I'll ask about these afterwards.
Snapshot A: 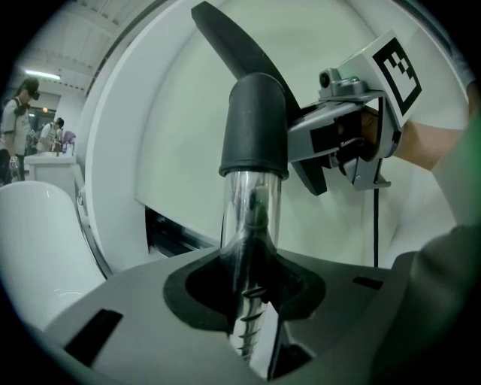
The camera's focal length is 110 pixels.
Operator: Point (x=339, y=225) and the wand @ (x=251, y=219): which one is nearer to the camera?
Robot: The wand @ (x=251, y=219)
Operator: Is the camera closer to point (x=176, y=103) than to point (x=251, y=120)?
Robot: No
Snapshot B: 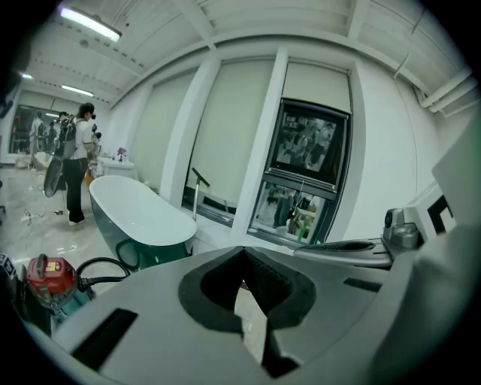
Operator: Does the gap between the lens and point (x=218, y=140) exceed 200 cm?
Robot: No
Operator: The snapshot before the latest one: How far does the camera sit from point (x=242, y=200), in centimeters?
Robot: 7.3 cm
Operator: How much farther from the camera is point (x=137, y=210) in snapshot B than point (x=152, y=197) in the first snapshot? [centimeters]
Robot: 72.1 cm
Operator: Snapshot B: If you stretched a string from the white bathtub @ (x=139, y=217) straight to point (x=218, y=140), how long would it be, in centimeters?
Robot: 129.2 cm
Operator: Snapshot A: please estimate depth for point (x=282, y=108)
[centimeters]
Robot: 7.8 cm
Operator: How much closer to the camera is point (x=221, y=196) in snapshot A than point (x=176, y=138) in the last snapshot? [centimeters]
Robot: 83.5 cm
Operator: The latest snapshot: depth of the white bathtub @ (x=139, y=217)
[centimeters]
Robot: 104.8 cm
